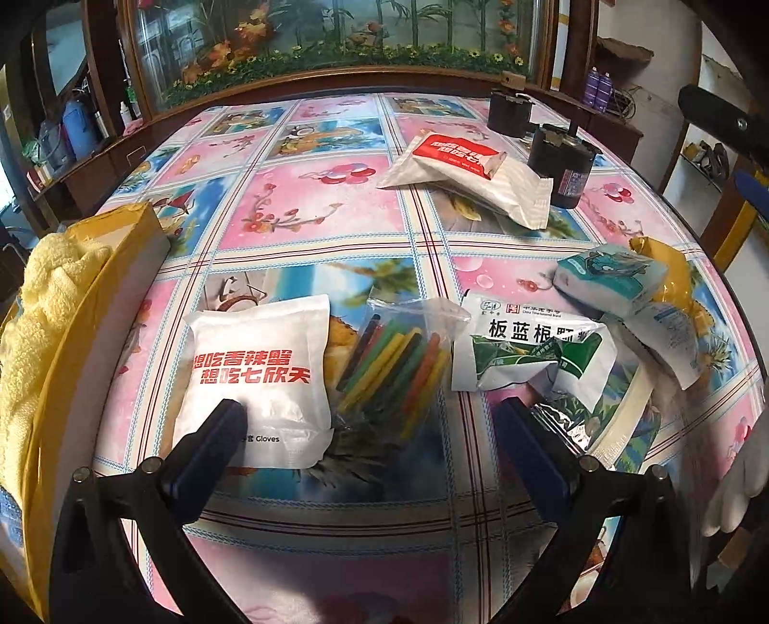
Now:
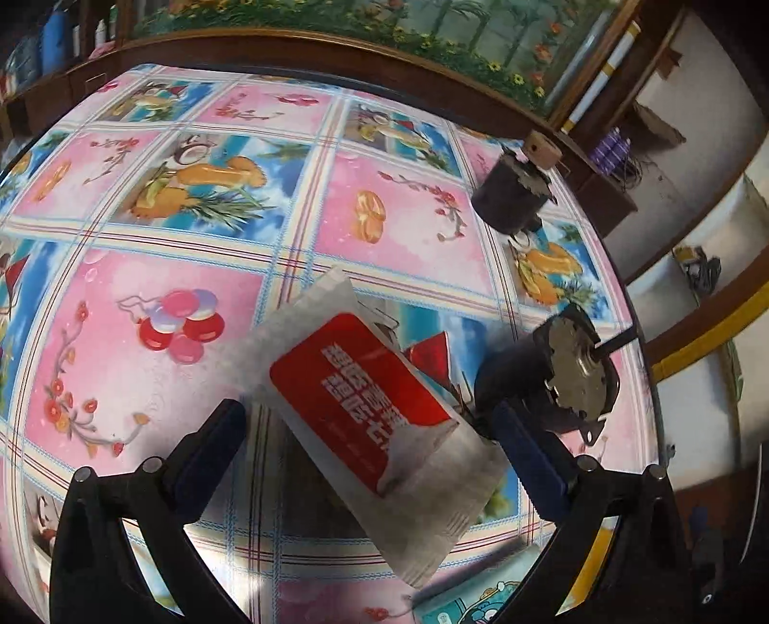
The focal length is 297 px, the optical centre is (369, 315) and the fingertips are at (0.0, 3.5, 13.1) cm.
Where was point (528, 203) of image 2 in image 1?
[520, 113]
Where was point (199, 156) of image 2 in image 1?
[310, 131]
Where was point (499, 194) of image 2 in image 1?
[500, 113]
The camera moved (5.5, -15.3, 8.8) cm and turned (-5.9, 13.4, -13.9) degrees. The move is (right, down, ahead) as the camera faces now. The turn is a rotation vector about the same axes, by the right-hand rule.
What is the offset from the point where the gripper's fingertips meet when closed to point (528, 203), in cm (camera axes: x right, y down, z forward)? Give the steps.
Match in image 1: (520, 113)
Lens distortion: too large to triangulate
Depth ≈ 21.4 cm
Right of the camera ≈ 13.6 cm
Down from the camera ≈ -9.5 cm
From the fingertips = (right, down, depth) - fingertips = (13.6, -9.5, 21.4) - (0.0, 3.5, 13.1) = (13.6, -13.0, 8.3) cm
Would the fingertips close on that exact spot? no
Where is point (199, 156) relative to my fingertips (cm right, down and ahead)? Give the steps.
Match in image 1: (310, 131)
Lens distortion: too large to triangulate
Depth ≈ 18.4 cm
Right of the camera ≈ -13.6 cm
Down from the camera ≈ -12.7 cm
From the fingertips = (right, down, depth) - fingertips = (-13.6, -12.7, 18.4) - (0.0, 3.5, 13.1) = (-13.6, -16.2, 5.3) cm
Would the fingertips close on that exact spot? no
